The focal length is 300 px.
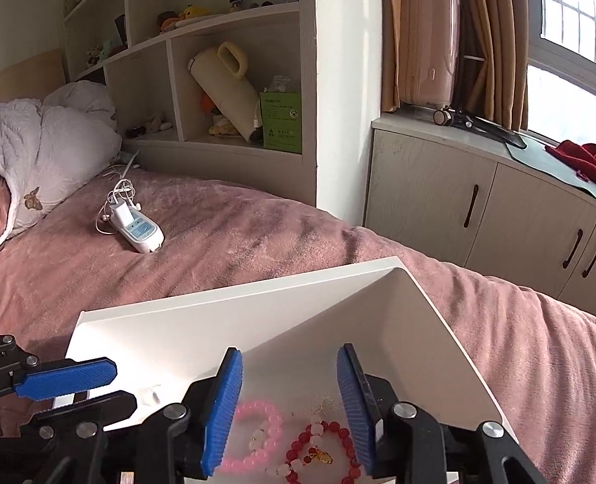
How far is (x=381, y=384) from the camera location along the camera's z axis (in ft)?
0.291

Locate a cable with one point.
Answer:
(122, 190)

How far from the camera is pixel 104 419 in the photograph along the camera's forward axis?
9.6cm

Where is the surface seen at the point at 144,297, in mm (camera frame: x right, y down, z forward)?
(-198, 68, 349)

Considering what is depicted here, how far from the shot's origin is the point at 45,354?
0.269m

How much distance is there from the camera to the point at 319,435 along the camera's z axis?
21.1cm

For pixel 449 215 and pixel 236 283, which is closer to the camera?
pixel 236 283

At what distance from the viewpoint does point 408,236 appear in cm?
90.3

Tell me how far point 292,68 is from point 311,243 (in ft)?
1.312

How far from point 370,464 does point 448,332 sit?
15.4 cm

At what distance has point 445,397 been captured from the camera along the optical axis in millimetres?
181

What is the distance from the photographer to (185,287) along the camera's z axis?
365mm

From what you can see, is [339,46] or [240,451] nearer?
[240,451]

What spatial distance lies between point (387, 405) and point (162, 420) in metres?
0.065

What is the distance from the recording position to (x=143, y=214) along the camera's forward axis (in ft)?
1.778

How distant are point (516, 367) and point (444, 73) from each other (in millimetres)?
862

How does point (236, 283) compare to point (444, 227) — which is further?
point (444, 227)

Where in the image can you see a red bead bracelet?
(323, 464)

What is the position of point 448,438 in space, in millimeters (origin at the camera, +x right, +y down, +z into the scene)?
(42, 52, 61)

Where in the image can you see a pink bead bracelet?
(264, 440)
